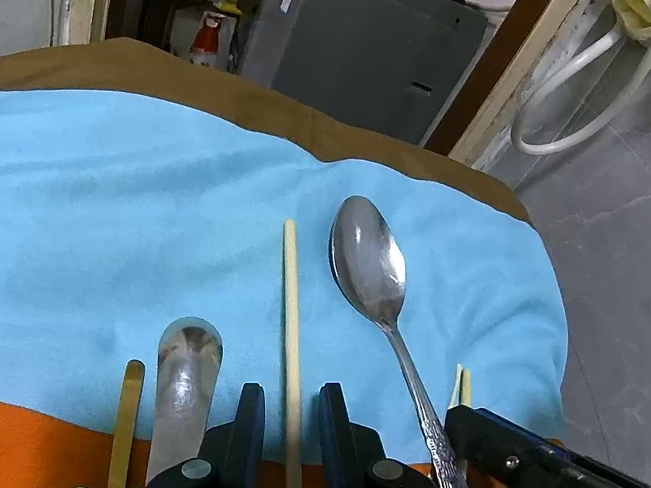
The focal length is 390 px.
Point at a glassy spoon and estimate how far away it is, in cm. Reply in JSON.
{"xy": [185, 371], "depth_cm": 12.2}
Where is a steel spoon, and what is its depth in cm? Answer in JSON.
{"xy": [370, 264], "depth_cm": 15.8}
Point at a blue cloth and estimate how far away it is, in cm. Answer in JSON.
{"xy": [35, 220], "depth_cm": 11.9}
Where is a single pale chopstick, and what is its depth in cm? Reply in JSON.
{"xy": [290, 327], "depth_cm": 14.0}
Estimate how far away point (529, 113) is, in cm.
43.5
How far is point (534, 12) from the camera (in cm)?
43.5
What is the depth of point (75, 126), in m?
0.141
